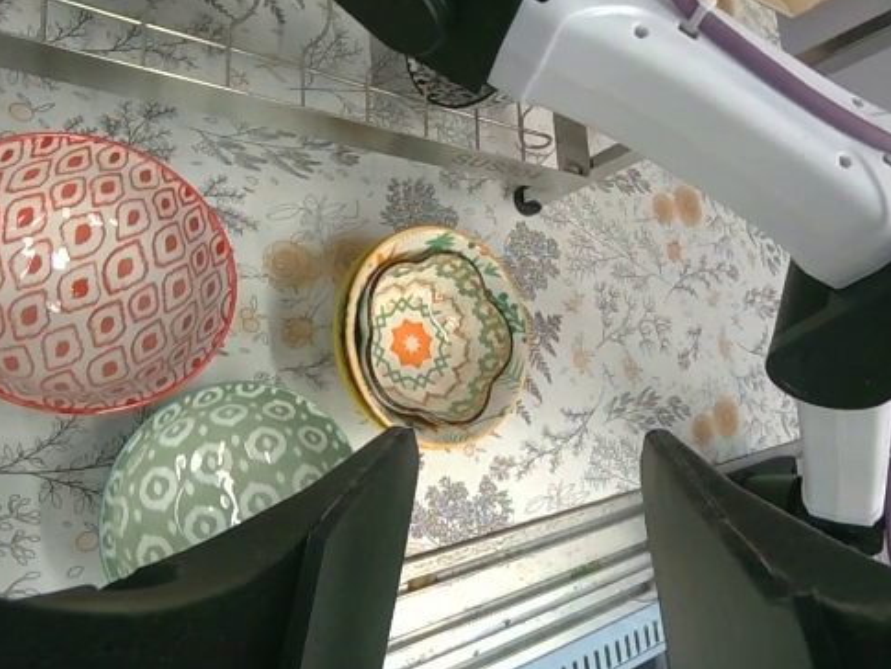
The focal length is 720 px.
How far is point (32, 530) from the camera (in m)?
0.311
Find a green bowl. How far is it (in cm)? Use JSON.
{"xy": [228, 449], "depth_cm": 33.2}
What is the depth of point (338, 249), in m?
0.429
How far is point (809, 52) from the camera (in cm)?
36.4
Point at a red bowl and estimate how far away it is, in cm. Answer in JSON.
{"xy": [96, 278], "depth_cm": 33.2}
